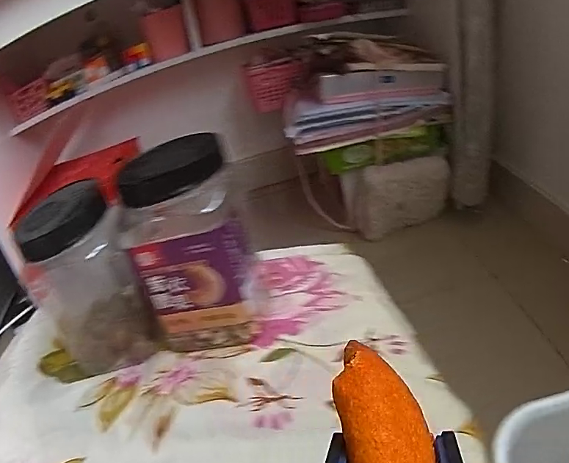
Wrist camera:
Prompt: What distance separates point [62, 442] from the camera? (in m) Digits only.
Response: 0.342

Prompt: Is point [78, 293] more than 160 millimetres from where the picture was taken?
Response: Yes.

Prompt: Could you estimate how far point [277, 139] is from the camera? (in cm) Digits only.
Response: 125.8

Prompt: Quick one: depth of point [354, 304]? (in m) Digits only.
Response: 0.392

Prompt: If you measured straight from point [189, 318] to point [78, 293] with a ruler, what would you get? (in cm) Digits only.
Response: 10.0

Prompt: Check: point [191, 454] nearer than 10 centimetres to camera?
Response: No.

